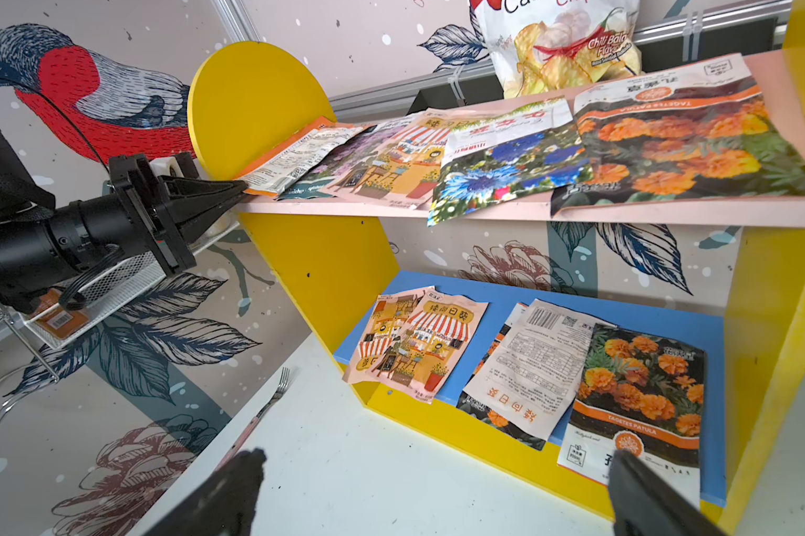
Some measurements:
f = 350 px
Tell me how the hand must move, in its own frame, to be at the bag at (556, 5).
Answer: right: 12.2 centimetres, then up: 14.7 centimetres, then forward: 36.0 centimetres
